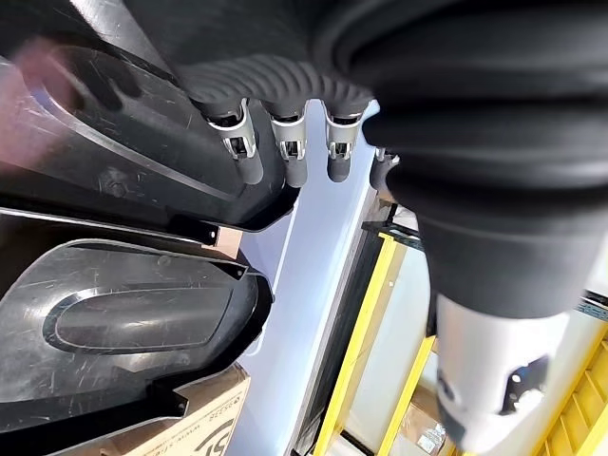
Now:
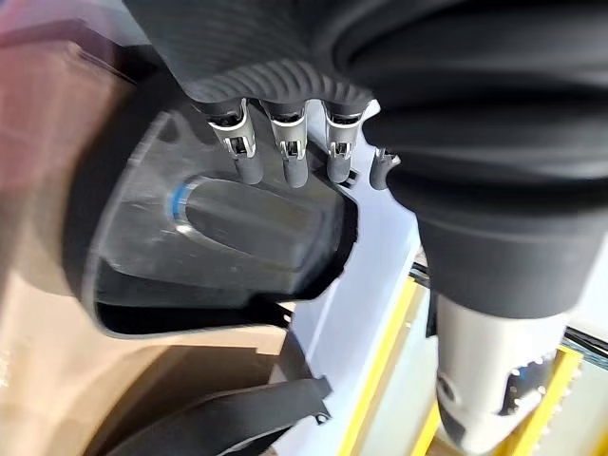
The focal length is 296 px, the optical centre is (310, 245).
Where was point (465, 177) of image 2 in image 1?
on the gripper
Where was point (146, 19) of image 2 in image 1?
on the gripper
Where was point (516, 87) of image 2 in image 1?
on the gripper
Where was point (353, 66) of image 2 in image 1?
on the gripper
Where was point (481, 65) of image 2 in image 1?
on the gripper
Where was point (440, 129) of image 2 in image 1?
on the gripper
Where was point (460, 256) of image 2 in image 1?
on the gripper
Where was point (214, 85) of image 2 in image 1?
on the gripper
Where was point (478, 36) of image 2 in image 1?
on the gripper
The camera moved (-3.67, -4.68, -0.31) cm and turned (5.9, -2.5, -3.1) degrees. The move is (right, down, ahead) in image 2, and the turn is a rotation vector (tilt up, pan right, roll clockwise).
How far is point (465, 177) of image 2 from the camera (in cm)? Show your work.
Match in image 1: it moves with the camera, so can't triangulate
Depth ≈ 5.4 cm
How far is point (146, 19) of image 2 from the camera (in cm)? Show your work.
Match in image 1: it moves with the camera, so can't triangulate
Depth ≈ 6.8 cm
